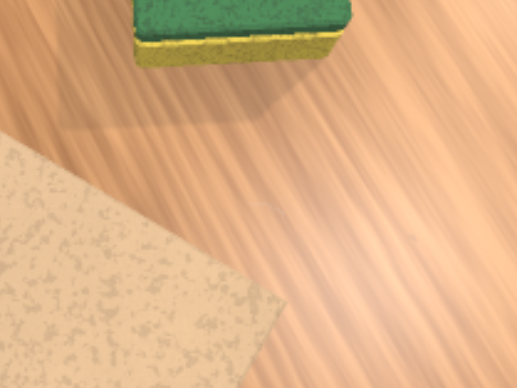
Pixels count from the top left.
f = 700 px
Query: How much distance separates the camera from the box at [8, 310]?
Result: 138 mm
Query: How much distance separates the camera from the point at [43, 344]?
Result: 138 mm
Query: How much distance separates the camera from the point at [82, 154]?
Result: 200 mm
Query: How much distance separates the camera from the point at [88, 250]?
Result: 144 mm
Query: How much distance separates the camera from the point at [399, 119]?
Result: 220 mm
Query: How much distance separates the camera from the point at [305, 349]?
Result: 199 mm
